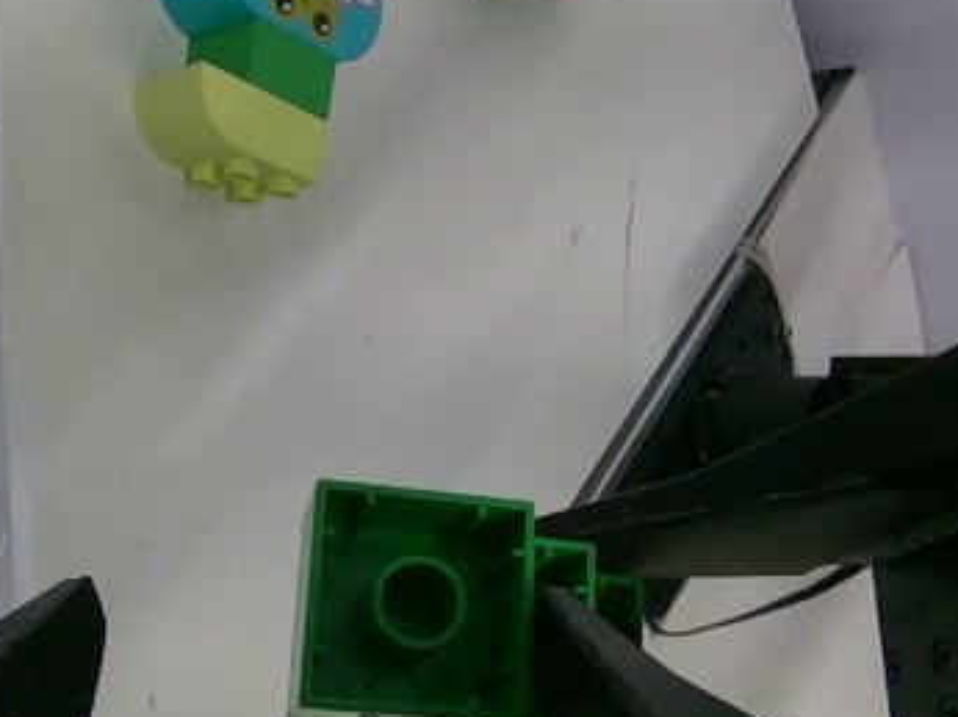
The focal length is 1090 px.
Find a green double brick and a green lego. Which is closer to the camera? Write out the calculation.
Green double brick: pixel (416, 613), depth ≈ 15.2 cm
Green lego: pixel (256, 51), depth ≈ 30.0 cm
Compare the depths: 15.2 < 30.0
Closer: green double brick
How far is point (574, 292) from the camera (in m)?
0.475
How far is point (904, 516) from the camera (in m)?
0.166
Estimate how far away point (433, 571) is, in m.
0.149
